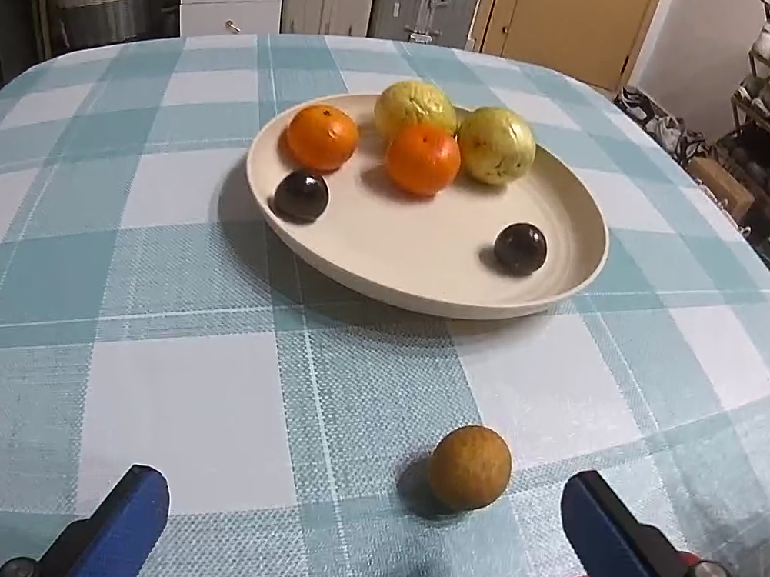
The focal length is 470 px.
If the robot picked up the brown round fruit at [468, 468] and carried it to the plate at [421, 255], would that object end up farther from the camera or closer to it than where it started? Farther.
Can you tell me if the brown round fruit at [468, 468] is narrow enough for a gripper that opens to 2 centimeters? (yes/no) No.
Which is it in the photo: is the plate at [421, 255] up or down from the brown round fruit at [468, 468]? Up.
